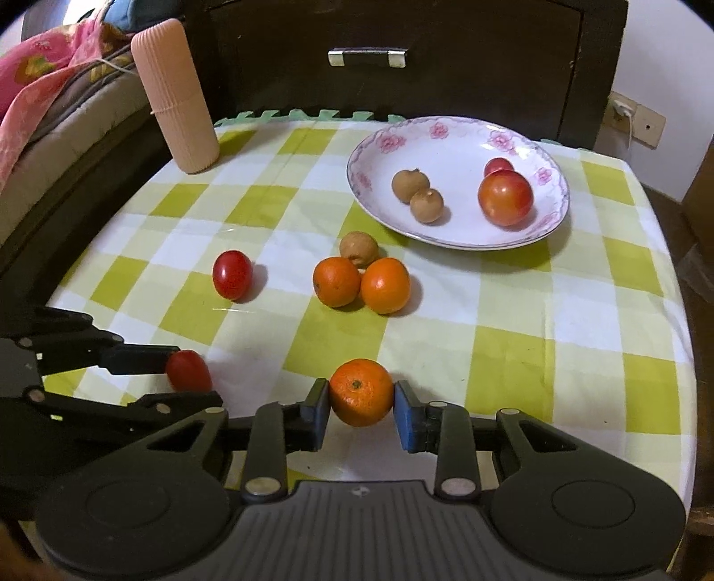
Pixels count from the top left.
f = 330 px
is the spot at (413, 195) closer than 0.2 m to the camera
no

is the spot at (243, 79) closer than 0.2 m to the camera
no

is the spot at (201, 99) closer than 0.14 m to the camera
no

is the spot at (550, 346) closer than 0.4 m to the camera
yes

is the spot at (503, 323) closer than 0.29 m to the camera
yes

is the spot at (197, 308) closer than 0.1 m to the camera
no

